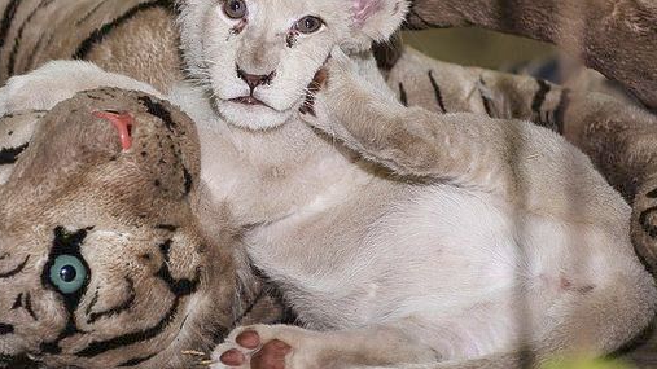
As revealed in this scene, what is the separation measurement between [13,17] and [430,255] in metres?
2.21

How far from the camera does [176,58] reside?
244 inches

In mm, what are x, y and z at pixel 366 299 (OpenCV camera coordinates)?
(72, 221, 5516)

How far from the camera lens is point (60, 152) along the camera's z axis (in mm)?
4663

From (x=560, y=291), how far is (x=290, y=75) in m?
0.62

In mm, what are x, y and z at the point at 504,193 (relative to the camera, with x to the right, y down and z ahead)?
(329, 17, 5371)

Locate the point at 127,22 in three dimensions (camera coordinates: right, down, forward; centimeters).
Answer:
(-45, -36, 641)

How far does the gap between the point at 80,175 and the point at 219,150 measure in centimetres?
76

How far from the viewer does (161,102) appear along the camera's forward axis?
517 cm

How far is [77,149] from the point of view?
4683 millimetres

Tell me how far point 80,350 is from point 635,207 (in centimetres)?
112

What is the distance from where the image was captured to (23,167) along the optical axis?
15.3ft

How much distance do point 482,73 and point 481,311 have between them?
7.52 feet

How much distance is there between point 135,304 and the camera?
475cm

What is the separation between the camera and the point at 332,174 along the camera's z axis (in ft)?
18.5

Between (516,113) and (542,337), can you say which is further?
(516,113)

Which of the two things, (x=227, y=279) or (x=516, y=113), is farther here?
(x=516, y=113)

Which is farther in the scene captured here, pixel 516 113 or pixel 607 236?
pixel 516 113

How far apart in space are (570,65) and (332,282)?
164 cm

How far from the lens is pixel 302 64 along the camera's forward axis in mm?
5192

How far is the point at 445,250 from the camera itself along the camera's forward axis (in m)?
5.46
